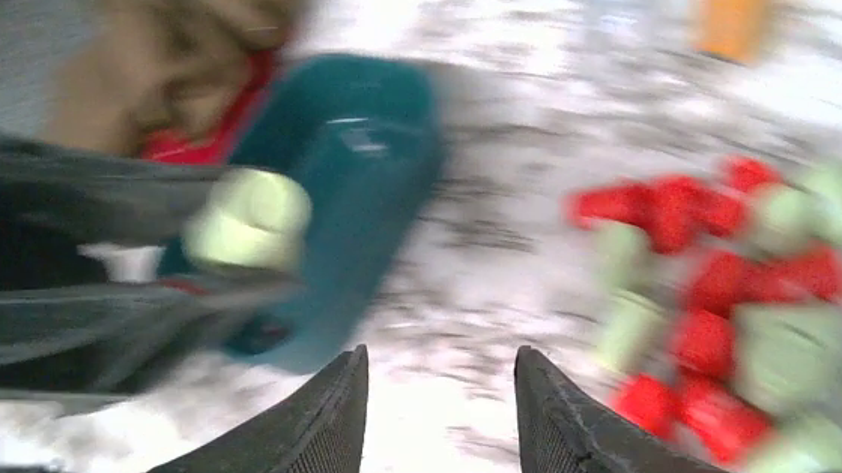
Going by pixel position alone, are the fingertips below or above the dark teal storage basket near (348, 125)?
Below
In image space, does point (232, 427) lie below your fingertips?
Yes
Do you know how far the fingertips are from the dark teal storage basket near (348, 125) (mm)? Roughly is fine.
Around 406 millimeters
